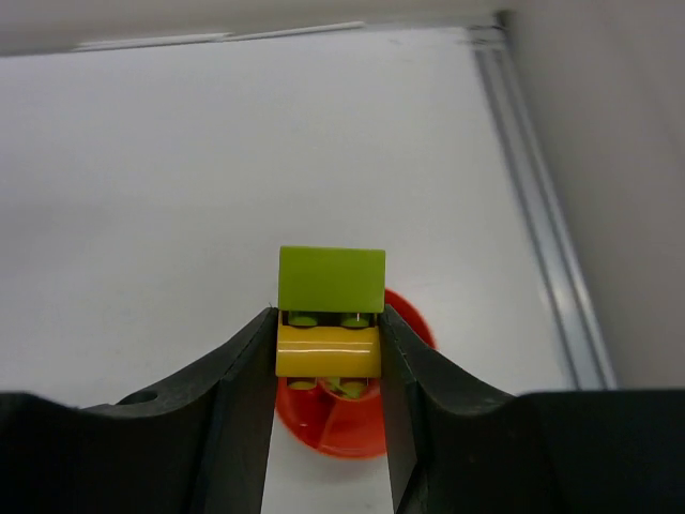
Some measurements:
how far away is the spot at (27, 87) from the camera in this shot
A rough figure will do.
About 585 mm.
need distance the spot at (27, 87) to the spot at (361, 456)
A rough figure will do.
About 656 mm.
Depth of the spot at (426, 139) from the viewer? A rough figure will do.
About 562 mm.
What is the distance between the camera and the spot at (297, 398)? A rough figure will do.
About 365 mm.
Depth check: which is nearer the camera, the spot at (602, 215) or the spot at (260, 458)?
The spot at (260, 458).
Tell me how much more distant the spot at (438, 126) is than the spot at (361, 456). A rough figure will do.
About 226 mm.
